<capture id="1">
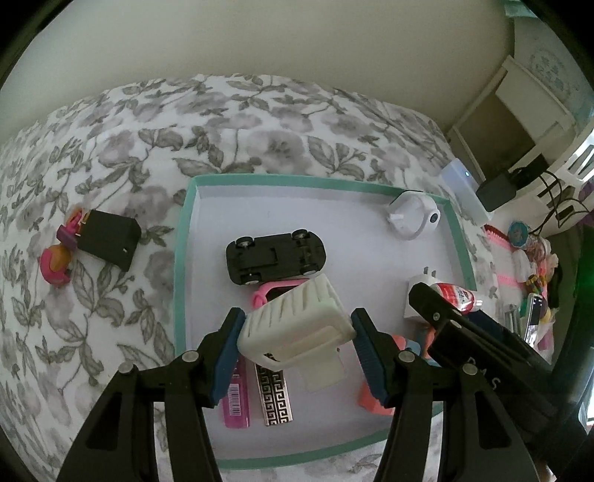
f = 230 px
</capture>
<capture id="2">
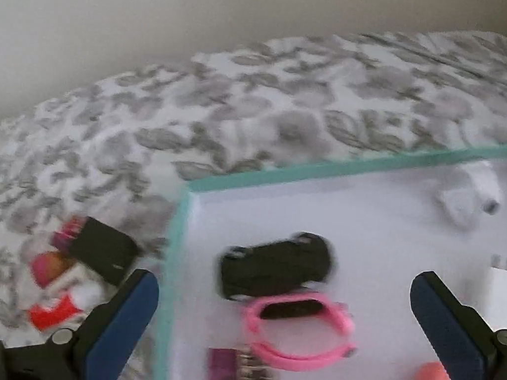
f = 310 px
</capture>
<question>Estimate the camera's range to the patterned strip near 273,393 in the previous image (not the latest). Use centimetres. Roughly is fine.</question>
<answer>14 cm</answer>
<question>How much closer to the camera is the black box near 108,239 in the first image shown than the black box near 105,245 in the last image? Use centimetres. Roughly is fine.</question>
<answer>7 cm</answer>
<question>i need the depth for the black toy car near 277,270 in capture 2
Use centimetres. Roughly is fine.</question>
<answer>18 cm</answer>
